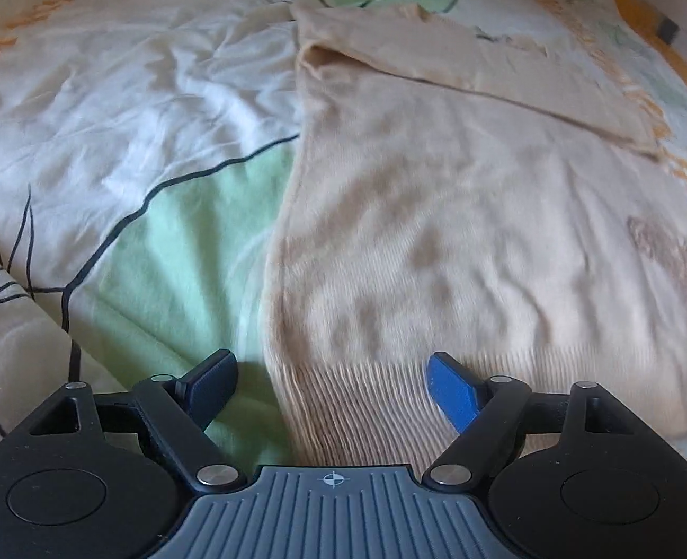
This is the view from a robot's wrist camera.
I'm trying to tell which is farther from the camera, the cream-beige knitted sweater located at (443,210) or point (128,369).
The cream-beige knitted sweater located at (443,210)

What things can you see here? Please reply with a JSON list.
["beige knitted garment", "white and green patterned bedding", "black gripper with blue fingertips"]

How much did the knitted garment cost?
Can't tell from the photo.

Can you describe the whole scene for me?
A beige knitted garment with a ribbed edge is spread out on patterned bedding in white and green with dark lines and touches of orange. A black and grey gripper with blue-padded fingers reaches in from the bottom of the view.

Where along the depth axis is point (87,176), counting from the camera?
16.8 centimetres

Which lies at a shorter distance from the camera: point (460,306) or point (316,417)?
Point (316,417)

